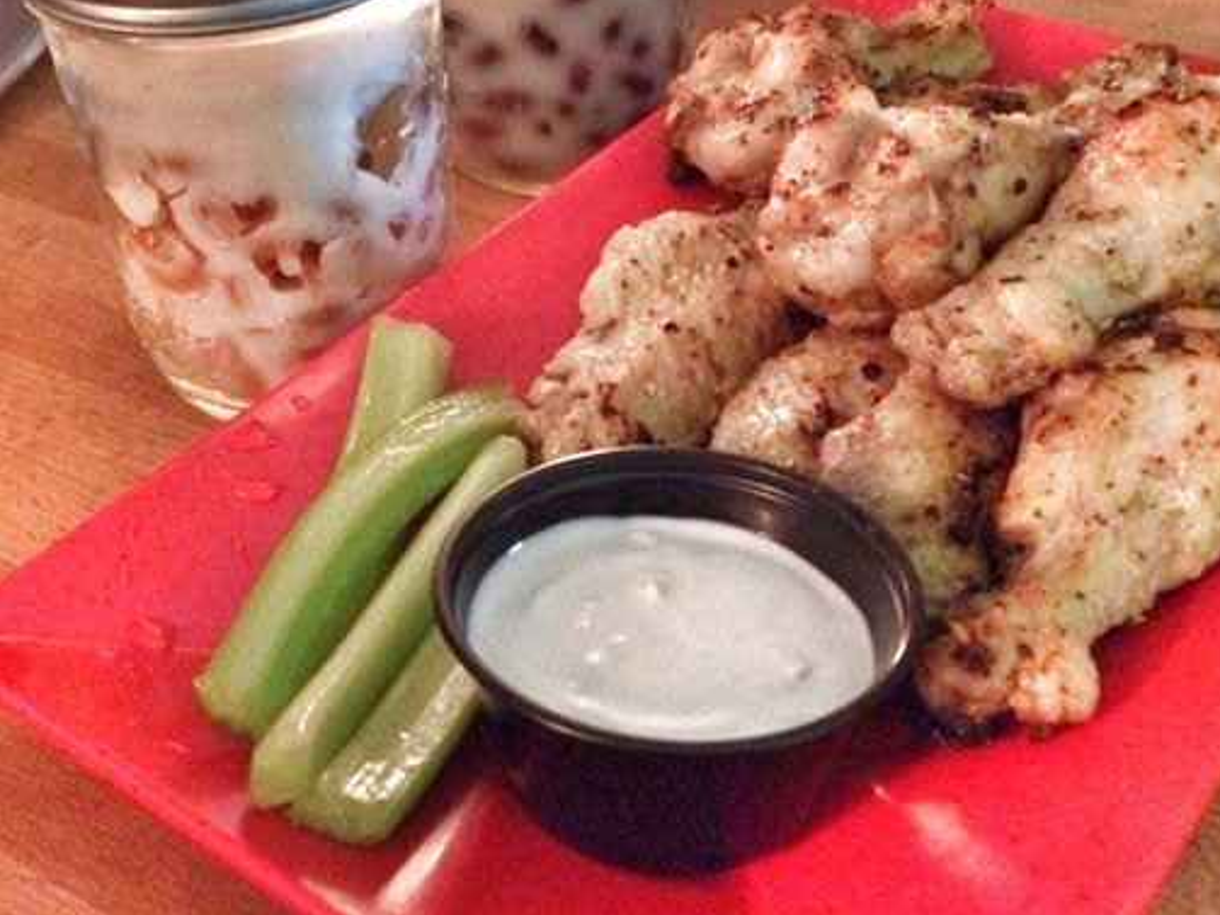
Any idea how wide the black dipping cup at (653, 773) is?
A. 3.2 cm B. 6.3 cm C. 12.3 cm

B.

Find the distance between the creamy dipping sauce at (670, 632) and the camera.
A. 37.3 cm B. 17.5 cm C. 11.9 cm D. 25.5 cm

A.

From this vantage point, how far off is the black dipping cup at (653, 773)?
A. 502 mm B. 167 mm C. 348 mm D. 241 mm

C.

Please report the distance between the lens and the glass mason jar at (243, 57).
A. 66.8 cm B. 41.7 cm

B.

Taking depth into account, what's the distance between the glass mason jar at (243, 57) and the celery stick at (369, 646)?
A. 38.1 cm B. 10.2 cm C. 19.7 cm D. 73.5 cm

B.

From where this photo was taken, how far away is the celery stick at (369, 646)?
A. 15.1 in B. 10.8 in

A.

